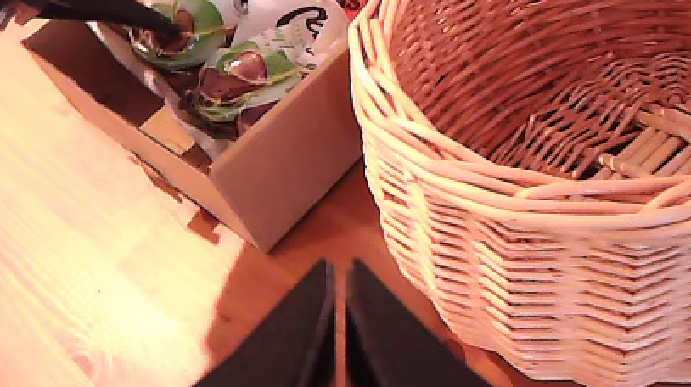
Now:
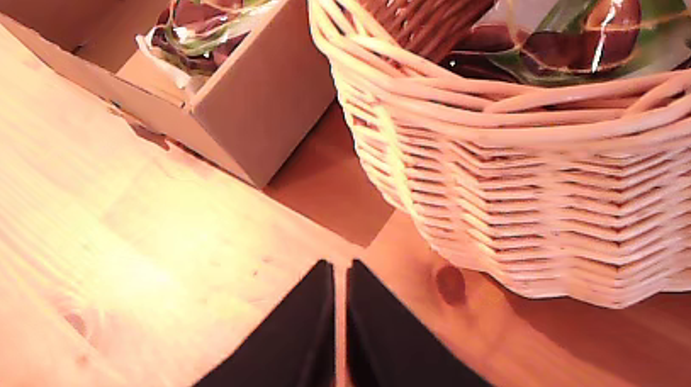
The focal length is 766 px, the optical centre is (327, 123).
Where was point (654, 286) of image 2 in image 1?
[655, 374]
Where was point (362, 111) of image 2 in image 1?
[393, 187]
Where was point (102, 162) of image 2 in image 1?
[122, 212]
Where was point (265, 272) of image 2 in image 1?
hidden
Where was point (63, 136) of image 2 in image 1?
[86, 184]
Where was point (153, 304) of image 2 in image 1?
[163, 354]
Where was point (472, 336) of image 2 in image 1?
out of view
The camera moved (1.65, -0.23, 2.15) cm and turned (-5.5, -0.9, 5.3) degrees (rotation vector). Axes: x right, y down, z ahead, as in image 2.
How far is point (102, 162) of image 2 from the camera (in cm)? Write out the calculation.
Same point in image 1: (122, 212)
Lens distortion: small
Without the rotation = (122, 212) rotated by (5.5, 0.9, -5.3) degrees = (142, 156)
Parallax in x = 142 - 102 = 40 px
Pixels from centre = 142 - 327 = -185 px
Depth = (focal length * move right - pixels from centre * move ahead) / parallax = (766 * 1.65 - (-185) * 2.15) / 40 = (1263.9 - (-397.75)) / 40 = 1661.65 / 40 = 41.5 cm
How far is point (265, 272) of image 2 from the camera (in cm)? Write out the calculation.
Same point in image 1: hidden, so can't triangulate
Estimated depth ≈ 33.6 cm
